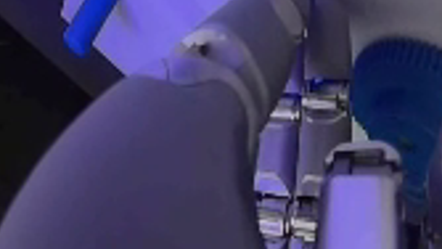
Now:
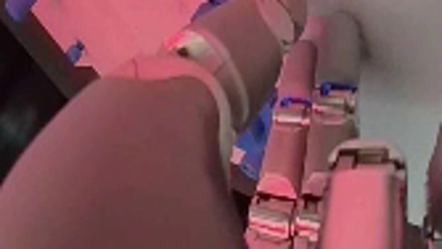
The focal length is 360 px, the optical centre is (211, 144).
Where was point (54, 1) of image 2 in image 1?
[123, 23]
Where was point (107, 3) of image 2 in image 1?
[199, 8]
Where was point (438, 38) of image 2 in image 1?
out of view
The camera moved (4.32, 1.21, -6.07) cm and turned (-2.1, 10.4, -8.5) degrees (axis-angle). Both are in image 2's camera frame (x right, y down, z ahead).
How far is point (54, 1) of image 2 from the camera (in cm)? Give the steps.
Match in image 1: (123, 23)
Lens distortion: too large to triangulate
Depth ~ 27.5 cm
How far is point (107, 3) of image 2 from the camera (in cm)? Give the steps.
Match in image 1: (199, 8)
Lens distortion: too large to triangulate
Depth ~ 24.3 cm
